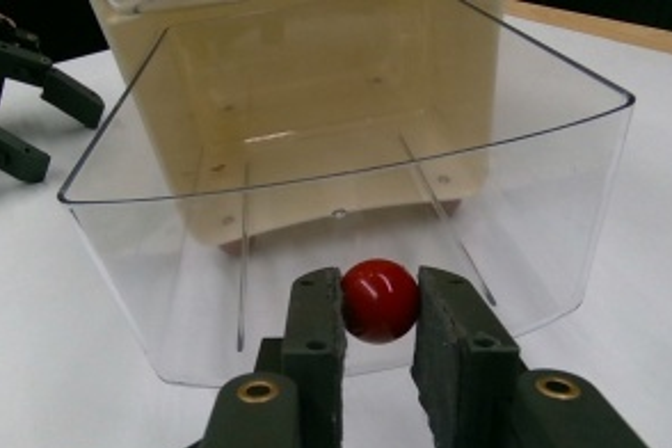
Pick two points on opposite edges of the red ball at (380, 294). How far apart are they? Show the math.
Physical size: about 1.7 cm
Edge pixels: (380, 259), (380, 344)
Size in pixels = 344 - 259 = 85 px
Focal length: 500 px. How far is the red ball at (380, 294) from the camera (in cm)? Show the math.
Distance from the camera = focal length * physical size / size in pixels = 500 * 1.7 / 85 = 10.0 cm
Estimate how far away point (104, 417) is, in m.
0.170
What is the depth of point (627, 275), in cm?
19.3
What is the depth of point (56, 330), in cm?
20.5
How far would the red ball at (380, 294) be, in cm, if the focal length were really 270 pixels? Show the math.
Distance from the camera = focal length * physical size / size in pixels = 270 * 1.7 / 85 = 5.4 cm
